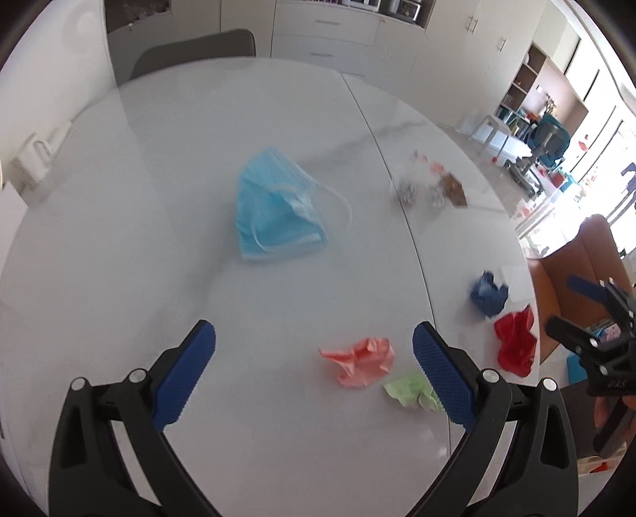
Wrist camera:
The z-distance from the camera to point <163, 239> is 8.8 inches.
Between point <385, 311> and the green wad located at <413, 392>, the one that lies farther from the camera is point <385, 311>.
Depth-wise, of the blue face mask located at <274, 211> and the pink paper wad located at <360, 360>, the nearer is the pink paper wad.
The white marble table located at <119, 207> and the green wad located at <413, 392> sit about 15.2 inches from each other.
